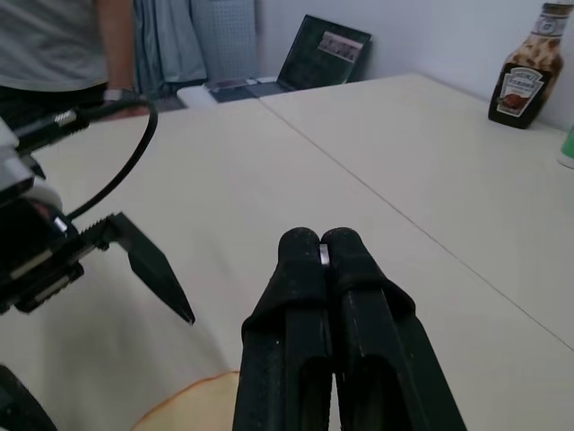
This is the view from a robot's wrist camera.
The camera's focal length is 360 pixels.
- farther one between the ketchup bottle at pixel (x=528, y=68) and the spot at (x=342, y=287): the ketchup bottle at pixel (x=528, y=68)
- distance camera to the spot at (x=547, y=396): 0.23 meters
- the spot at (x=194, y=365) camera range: 0.24 meters
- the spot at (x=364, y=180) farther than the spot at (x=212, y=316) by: 0.15 meters
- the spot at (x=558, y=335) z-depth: 0.26 meters
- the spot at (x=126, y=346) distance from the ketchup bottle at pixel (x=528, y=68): 0.61 meters
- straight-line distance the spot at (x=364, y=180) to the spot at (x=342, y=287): 0.37 meters
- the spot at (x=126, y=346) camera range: 0.25 meters
